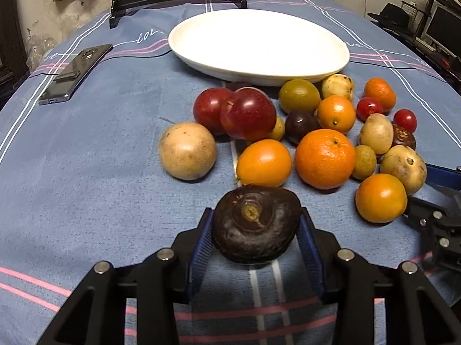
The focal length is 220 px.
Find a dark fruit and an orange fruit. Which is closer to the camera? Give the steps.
Dark fruit: pixel (255, 220), depth: about 10.4 cm
Orange fruit: pixel (325, 154), depth: about 14.3 cm
Comparison: 10.4 < 14.3
Closer to the camera: dark fruit
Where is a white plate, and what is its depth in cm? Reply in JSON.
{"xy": [249, 45], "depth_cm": 30.4}
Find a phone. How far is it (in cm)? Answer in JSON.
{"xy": [79, 74], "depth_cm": 23.6}
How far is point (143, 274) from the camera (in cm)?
6.1
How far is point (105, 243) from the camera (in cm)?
11.6
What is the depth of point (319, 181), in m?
0.148
